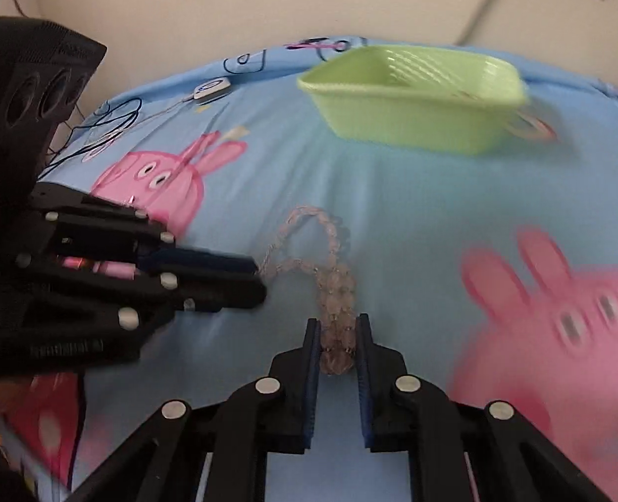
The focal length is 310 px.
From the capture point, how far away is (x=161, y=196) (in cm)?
23.5

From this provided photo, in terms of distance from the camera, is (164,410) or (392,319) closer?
(164,410)

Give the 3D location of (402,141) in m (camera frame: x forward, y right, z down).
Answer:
(0.206, 0.067, -0.081)

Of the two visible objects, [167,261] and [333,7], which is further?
[333,7]

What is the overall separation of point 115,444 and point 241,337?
3.62 inches

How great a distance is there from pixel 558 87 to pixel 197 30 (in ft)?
1.85

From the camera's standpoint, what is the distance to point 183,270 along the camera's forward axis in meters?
0.12

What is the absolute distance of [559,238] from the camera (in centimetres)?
12.9

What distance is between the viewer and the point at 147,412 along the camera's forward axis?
11.6 centimetres

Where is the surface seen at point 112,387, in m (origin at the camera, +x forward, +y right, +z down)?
(0.127, -0.108, 0.072)

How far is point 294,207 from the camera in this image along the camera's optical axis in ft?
0.61

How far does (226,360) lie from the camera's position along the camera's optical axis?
129 mm

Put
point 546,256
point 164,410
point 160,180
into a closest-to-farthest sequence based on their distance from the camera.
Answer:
point 164,410 < point 546,256 < point 160,180

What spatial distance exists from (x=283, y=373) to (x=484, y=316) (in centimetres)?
9.0

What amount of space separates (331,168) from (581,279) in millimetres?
175

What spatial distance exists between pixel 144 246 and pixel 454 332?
0.14 metres

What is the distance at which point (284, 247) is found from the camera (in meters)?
0.17

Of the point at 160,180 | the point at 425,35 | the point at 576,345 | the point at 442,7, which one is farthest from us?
the point at 425,35

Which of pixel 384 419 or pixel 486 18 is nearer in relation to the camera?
pixel 384 419

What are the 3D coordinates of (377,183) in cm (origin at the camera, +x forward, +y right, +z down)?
(18.7, 4.3, -4.3)

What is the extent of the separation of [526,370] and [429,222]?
0.09 m

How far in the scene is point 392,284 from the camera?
13.7 centimetres

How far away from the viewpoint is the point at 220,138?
282 millimetres
